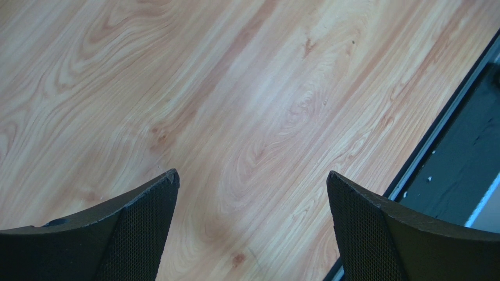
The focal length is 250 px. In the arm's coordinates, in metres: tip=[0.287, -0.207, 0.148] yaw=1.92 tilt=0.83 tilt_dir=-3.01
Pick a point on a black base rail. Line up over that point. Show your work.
Black base rail: at (464, 158)
Going straight down, the gripper lands at: (224, 150)
Gap right in the picture: about 0.344 m
Gap up in the picture: about -0.015 m
Picture right, in the arm's axes = (cos(yaw), sin(yaw)) = (cos(1.92), sin(1.92)) = (-0.342, 0.940)
Picture up, in the arm's axes = (-sin(yaw), cos(yaw)) = (-0.940, -0.342)
Move = gap right * picture right + gap up * picture up = 0.344 * (-0.342, 0.940) + (-0.015) * (-0.940, -0.342) = (-0.104, 0.328) m
Target = tip + move = (0.287, -0.207) + (-0.104, 0.328) = (0.183, 0.121) m
Length of the move = sqrt((-0.104)^2 + 0.328^2) = 0.344 m
Lined up already (within 0.02 m)? 0.344 >= 0.02, so no
